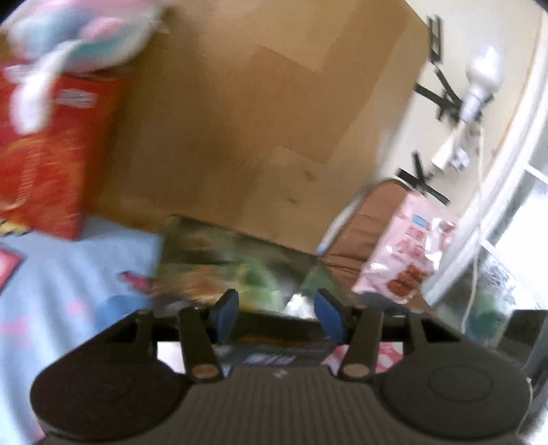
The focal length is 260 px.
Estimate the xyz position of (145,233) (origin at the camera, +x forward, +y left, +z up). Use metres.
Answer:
(0.330, 0.193, 0.003)

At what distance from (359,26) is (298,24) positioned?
3.68 inches

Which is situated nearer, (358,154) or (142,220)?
(142,220)

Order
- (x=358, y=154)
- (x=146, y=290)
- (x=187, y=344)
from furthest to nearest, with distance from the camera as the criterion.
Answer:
(x=358, y=154) → (x=146, y=290) → (x=187, y=344)

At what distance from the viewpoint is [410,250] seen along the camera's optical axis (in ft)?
1.426

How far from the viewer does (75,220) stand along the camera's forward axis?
231 millimetres

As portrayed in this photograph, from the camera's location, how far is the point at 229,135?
0.333 m

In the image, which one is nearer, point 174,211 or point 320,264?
point 320,264

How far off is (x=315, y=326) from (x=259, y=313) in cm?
5.9

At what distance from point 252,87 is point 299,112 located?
0.075 m

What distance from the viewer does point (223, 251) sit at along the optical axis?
11.87 inches

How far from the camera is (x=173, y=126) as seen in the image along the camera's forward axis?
0.304 m

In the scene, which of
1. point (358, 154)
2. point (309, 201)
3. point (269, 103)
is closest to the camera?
point (269, 103)

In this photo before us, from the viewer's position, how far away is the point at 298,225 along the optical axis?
46.2 cm

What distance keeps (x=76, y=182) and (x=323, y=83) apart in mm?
339

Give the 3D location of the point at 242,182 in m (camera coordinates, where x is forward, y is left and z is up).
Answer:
(0.383, 0.058, 0.081)

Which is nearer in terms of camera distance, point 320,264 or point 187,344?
point 187,344

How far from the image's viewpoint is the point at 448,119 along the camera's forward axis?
41.0 cm

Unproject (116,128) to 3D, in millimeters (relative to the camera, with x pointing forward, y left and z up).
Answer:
(278, 226, 148)

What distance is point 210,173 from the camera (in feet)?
1.182

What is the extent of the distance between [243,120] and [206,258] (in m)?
0.192

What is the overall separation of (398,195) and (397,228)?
74mm

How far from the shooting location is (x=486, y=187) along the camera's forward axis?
0.533m
